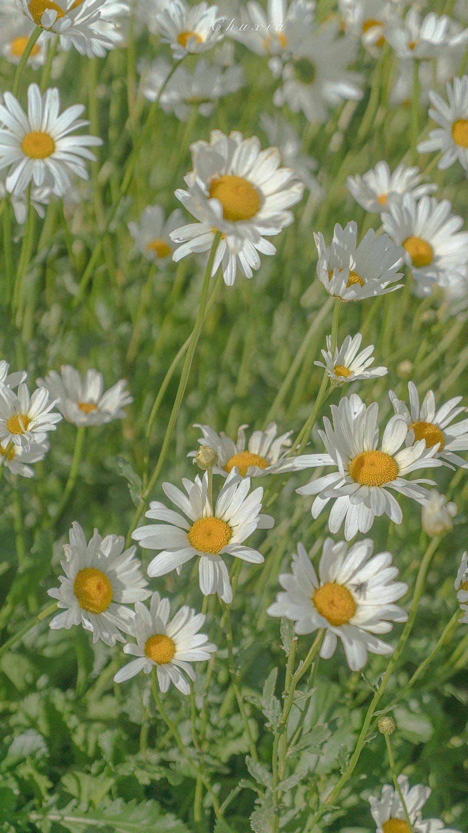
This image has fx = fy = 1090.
The true width of the drooping daisy flower at <235, 201> is 4 centimetres.
Measured from the camera, the drooping daisy flower at <235, 201> is 31 centimetres away.
